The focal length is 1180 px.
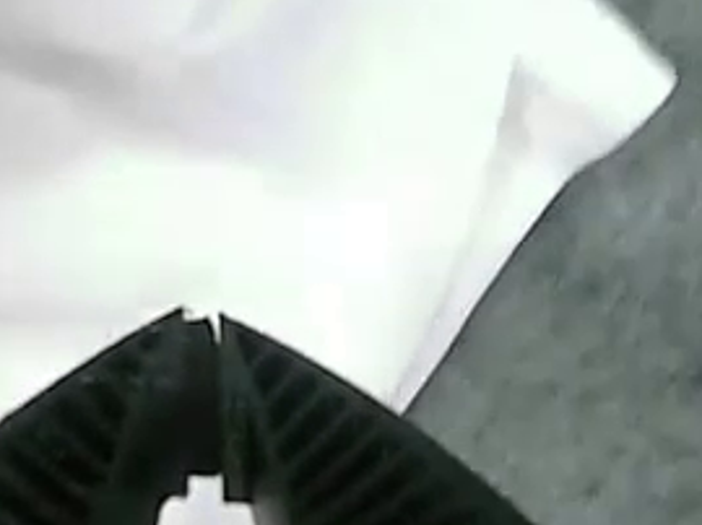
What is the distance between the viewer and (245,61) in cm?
18.3

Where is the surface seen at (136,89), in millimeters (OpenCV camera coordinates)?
(-34, -27, 183)

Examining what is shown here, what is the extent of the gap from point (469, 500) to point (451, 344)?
0.096 metres

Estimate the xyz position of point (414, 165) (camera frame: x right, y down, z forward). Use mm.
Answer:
(10, -16, 188)

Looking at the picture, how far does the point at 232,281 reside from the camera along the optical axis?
7.52 inches

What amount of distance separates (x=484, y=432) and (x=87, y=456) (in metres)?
0.109

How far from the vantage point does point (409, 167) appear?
0.188m

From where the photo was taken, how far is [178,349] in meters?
0.126

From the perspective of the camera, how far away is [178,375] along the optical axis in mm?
121

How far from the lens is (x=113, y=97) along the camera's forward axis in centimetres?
18.3

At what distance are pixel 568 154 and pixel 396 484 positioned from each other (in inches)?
3.94

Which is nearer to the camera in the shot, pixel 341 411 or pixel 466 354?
pixel 341 411

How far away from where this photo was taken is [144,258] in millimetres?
189

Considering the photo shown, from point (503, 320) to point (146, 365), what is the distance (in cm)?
9.0

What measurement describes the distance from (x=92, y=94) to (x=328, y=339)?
5.5 centimetres

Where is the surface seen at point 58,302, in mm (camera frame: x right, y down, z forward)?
(-47, 6, 188)

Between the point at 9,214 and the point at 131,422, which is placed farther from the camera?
the point at 9,214

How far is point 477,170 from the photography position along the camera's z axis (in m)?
0.190

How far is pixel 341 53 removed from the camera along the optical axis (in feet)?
0.601

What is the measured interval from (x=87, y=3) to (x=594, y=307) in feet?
0.317

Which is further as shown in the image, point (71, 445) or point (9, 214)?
point (9, 214)
